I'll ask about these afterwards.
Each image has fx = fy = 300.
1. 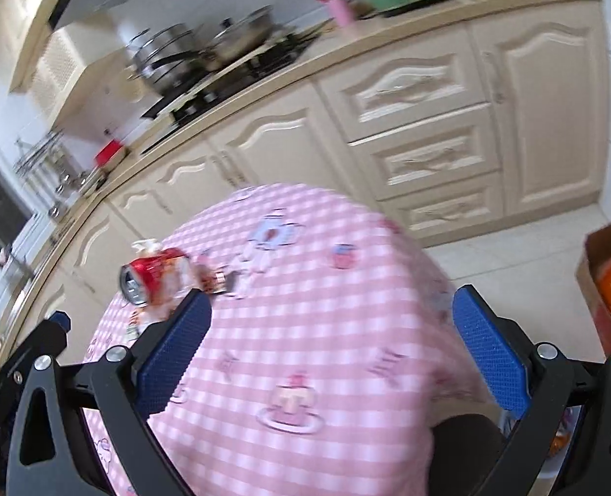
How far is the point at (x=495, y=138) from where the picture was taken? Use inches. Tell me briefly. I'd say 26.1 inches.
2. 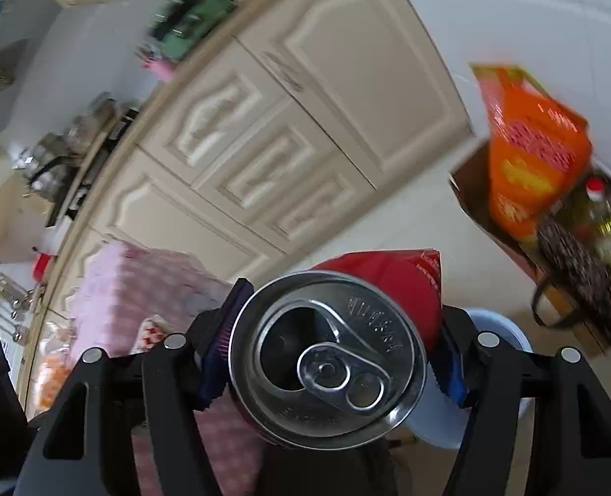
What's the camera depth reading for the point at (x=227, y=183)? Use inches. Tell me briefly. Depth: 34.5 inches.
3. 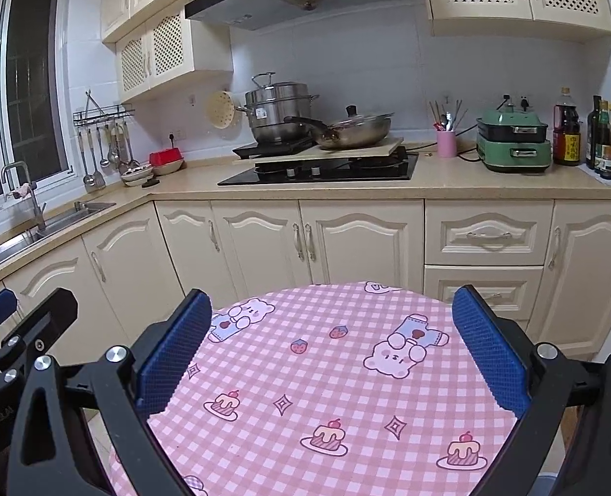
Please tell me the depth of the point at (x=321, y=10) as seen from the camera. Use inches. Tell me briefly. Estimated at 43.7 inches.
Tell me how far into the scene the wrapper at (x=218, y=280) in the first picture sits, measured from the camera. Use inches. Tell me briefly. It's 13.8 inches away.
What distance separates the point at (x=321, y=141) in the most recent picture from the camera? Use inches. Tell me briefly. The depth is 41.6 inches.
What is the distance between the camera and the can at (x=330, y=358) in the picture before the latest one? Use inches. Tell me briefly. 3.1 inches.
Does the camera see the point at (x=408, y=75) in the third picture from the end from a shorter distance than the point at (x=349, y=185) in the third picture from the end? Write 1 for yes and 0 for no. 1
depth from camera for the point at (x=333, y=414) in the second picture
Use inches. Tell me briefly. Looks like 3.1 inches.
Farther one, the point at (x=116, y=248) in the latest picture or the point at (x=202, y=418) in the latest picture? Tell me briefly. It would be the point at (x=116, y=248) in the latest picture.
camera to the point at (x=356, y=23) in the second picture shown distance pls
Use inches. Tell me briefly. The camera is 23.3 inches from the point at (x=356, y=23) in the second picture shown.
